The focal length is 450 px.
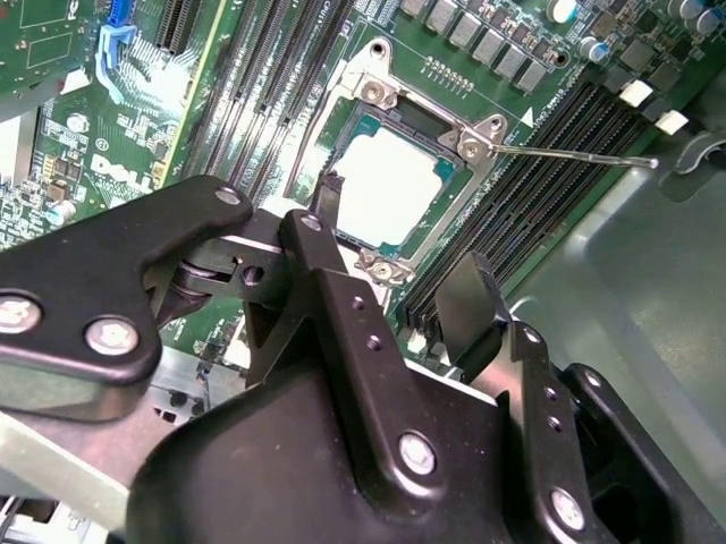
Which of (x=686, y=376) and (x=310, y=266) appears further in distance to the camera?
(x=686, y=376)

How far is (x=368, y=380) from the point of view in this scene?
69mm

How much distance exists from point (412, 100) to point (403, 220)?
0.05 m

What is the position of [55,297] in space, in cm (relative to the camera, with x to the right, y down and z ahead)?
(-4.2, 0.4, 6.0)

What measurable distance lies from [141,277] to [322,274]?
0.106ft

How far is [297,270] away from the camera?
0.10 meters

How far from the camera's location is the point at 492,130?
0.18 meters

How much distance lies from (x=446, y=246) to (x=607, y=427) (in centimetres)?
12.4

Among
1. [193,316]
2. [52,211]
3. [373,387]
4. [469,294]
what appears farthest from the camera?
[193,316]

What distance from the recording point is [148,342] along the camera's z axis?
0.06m

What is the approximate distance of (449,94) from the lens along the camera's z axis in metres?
0.18

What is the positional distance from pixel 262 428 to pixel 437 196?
15.4 centimetres

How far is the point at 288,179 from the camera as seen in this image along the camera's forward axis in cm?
19.4

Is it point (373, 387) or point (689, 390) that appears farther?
point (689, 390)

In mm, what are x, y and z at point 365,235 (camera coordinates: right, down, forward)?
(2, -15, 204)

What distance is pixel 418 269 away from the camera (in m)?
0.22

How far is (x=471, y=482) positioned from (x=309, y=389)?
1.16 inches

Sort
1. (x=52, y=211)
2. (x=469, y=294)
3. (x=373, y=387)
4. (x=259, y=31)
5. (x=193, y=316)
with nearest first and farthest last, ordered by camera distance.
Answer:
(x=373, y=387) → (x=469, y=294) → (x=259, y=31) → (x=52, y=211) → (x=193, y=316)

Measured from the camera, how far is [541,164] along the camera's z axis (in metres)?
0.19

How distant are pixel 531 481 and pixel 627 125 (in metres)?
0.16

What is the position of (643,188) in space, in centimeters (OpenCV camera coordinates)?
(12.0, -3.4, 18.9)

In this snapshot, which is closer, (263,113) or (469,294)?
(469,294)

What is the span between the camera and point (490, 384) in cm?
10.3
